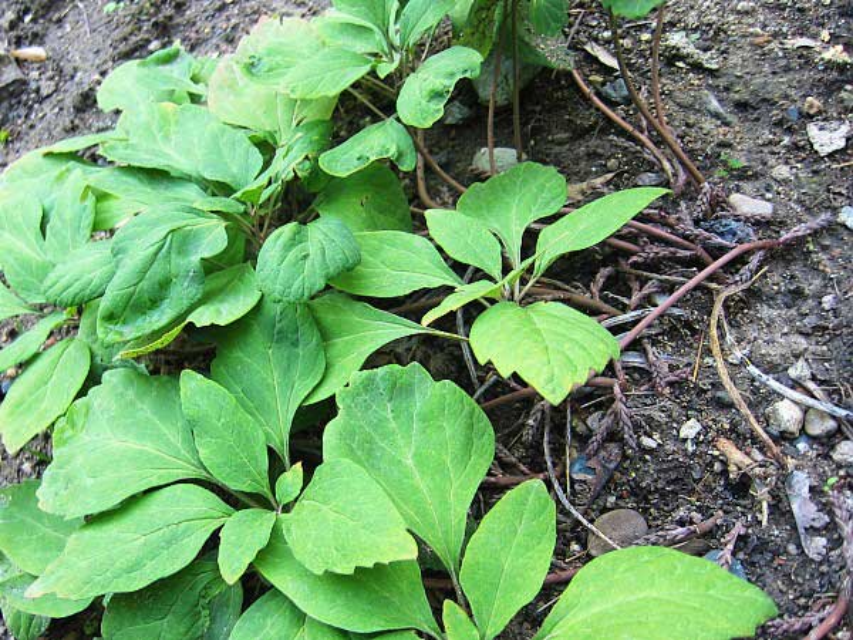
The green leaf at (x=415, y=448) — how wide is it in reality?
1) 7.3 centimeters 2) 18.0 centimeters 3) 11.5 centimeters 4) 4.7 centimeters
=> 4
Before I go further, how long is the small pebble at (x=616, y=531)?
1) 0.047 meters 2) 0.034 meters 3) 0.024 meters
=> 3
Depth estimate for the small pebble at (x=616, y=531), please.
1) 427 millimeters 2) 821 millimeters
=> 1
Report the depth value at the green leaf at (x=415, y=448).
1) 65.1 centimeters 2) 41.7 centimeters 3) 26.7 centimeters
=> 2
